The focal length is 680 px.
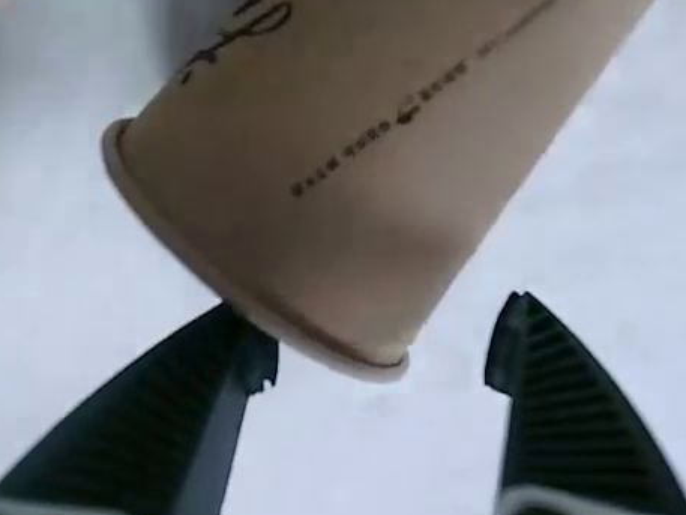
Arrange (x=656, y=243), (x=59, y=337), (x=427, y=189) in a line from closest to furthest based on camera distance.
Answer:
1. (x=427, y=189)
2. (x=59, y=337)
3. (x=656, y=243)

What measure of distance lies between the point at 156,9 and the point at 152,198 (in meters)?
0.06

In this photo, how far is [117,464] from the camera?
8.8cm

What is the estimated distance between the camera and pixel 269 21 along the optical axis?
107 millimetres

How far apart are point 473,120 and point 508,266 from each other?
10.0 cm

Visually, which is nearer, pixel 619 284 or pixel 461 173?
pixel 461 173

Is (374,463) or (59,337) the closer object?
(59,337)

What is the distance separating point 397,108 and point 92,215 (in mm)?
93

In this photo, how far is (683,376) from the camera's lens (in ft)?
0.80

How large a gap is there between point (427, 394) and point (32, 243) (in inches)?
4.95

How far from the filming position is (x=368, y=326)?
11.5 centimetres

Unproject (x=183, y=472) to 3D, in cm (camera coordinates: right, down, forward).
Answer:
(-2.1, 2.8, 8.9)

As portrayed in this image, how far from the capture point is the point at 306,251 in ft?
0.35

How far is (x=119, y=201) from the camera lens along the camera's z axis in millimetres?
165

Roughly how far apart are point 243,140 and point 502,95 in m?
0.04

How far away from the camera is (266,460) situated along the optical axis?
218 millimetres

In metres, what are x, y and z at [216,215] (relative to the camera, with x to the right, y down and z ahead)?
(-0.019, -0.006, 0.104)

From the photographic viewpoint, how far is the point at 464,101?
0.11 meters

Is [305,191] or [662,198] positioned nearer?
[305,191]

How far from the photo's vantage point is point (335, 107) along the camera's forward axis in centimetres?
10.3

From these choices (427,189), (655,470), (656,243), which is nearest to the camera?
(655,470)

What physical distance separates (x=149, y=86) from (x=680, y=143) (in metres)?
0.14

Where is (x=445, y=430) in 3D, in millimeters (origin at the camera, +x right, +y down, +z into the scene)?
(33, 56, 230)
